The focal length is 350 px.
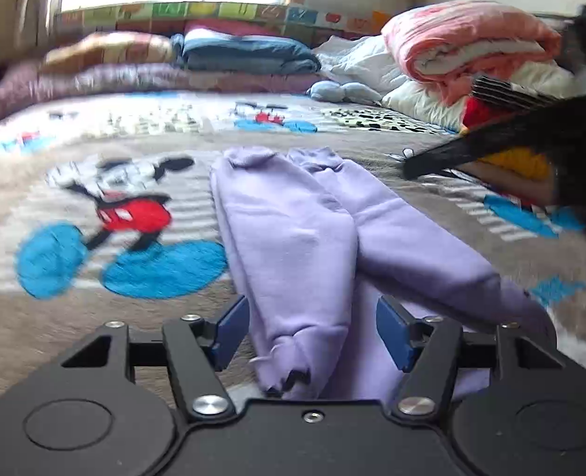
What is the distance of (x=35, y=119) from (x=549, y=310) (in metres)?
1.21

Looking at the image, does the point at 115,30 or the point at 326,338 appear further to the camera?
the point at 115,30

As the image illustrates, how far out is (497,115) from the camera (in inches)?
20.63

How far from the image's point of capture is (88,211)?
356mm

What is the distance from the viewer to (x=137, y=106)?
35.73 inches

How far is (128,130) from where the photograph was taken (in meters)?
0.66

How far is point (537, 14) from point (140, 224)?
162.1 cm

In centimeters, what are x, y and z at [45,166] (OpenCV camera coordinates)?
(-42.3, -11.4, 47.4)

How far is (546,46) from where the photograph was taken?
2.624ft

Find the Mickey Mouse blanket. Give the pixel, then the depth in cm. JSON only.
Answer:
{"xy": [78, 183], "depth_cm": 42.3}

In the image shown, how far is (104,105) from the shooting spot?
92.2cm

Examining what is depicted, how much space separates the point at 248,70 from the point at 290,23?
60.1cm

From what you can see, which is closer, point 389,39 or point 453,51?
point 453,51

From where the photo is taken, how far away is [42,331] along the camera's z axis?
0.656 ft

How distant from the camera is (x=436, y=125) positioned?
3.222ft

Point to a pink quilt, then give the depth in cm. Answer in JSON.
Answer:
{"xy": [467, 42], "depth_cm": 86.4}

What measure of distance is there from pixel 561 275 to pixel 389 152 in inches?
16.34

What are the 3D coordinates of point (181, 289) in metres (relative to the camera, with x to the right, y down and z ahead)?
(-0.088, 0.041, 0.265)

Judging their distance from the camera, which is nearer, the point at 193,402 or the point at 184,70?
the point at 193,402
